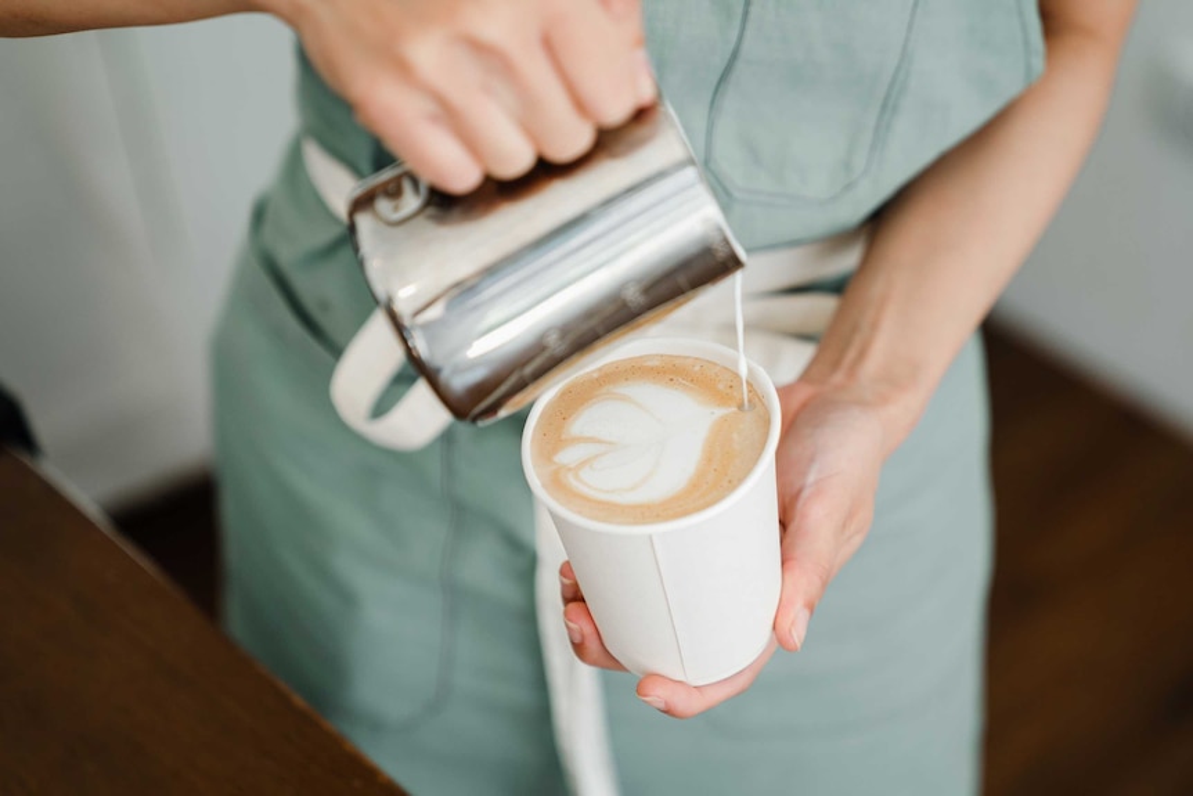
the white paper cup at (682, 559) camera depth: 58.4 cm
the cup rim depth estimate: 64.3 cm
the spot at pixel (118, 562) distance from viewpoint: 68.8 cm
